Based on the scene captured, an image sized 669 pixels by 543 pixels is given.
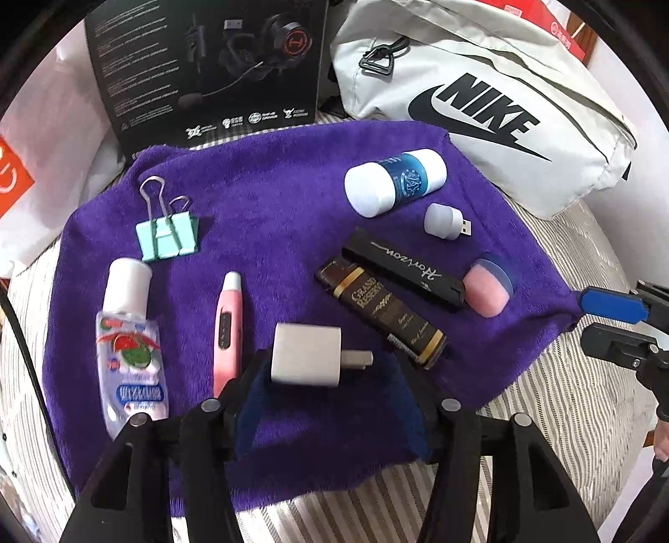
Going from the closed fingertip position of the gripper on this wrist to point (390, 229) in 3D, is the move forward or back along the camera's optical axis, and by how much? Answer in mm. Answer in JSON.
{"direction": "forward", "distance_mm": 39}

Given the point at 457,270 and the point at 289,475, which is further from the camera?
the point at 457,270

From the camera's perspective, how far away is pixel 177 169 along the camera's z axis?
146 mm

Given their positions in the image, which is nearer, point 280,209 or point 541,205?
point 280,209

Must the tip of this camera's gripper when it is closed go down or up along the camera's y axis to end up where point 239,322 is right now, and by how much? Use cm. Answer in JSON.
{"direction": "up", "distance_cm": 1.9}

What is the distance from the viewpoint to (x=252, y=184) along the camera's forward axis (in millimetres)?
176

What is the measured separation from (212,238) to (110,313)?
0.083 m

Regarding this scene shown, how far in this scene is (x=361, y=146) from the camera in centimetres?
18.7

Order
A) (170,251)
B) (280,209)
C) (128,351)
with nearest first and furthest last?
(128,351) < (170,251) < (280,209)

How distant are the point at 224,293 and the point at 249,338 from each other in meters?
0.028

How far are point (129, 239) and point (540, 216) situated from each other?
1.295 ft

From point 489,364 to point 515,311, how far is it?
0.058 metres

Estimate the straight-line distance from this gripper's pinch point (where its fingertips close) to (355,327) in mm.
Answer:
21

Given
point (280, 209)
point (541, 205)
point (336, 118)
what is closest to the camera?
point (280, 209)

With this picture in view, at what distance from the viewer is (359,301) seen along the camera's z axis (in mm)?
131

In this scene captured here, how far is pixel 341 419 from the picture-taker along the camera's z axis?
11.6 centimetres

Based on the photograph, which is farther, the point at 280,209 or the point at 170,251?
the point at 280,209

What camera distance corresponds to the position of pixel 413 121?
190 millimetres

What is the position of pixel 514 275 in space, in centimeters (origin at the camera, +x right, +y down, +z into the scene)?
(12.3, -1.0, 14.1)

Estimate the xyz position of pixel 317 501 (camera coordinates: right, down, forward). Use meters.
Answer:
(-0.007, 0.109, 0.099)

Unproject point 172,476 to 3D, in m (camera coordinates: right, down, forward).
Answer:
(-0.082, 0.097, 0.087)

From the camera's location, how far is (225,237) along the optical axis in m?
0.155

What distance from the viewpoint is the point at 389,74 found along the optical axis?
0.571 feet

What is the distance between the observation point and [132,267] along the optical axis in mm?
113

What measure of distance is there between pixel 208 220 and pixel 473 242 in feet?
0.640

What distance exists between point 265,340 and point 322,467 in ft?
0.236

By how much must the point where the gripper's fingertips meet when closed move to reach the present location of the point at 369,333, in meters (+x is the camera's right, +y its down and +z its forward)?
(0.021, -0.011, 0.007)
